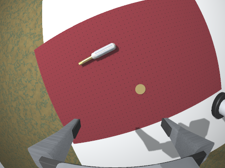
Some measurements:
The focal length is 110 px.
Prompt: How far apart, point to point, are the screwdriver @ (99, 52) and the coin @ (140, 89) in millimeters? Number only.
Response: 126

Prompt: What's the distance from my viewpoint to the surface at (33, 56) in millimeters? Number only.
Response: 965

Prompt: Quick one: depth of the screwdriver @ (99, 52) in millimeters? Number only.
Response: 240

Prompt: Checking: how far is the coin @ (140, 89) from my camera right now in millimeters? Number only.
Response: 261

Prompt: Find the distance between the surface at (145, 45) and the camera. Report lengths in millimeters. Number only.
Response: 244

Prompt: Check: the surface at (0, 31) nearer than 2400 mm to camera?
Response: Yes.

